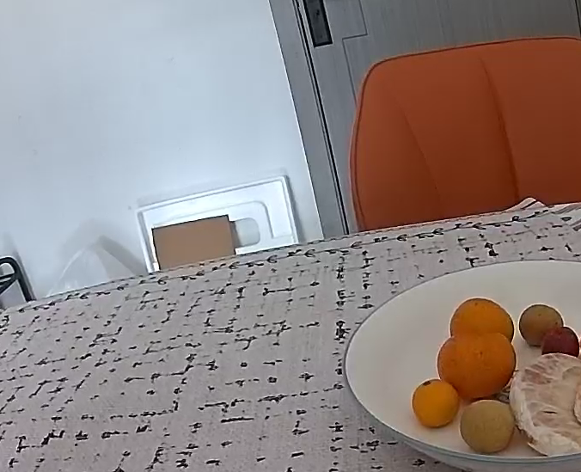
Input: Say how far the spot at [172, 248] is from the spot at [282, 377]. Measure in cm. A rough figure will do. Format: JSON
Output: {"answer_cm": 154}
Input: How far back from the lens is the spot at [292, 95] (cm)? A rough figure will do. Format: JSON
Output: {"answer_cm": 180}
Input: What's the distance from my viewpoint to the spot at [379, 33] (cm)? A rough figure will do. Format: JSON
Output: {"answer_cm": 172}
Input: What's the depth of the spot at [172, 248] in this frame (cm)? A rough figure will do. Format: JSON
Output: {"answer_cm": 191}
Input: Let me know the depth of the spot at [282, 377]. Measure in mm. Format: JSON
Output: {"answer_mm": 415}
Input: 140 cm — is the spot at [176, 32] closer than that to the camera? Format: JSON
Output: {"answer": false}
